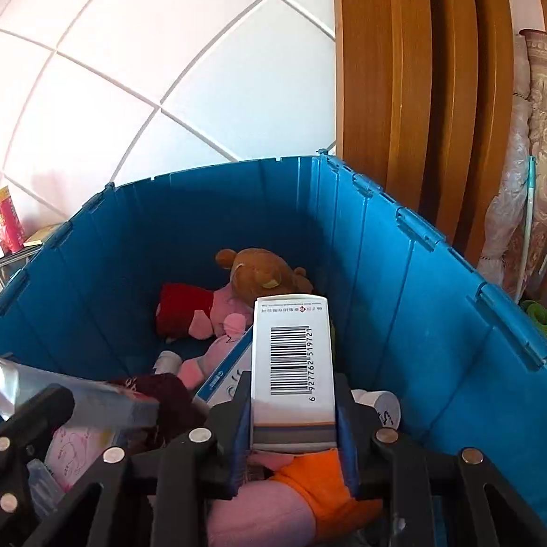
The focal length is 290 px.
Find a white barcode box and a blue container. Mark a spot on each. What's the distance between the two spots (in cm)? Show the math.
White barcode box: at (292, 361), depth ≈ 10.4 cm
Blue container: at (423, 329), depth ≈ 21.5 cm
Gap in the image plane ≈ 10.6 cm
Depth gap = 21.5 - 10.4 = 11.1 cm
Distance = sqrt(gap in the image plane^2 + depth gap^2) = sqrt(10.6^2 + 11.1^2) = 15.3 cm
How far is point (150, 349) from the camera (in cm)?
47.9
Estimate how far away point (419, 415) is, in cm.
21.8
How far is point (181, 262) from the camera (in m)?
0.542
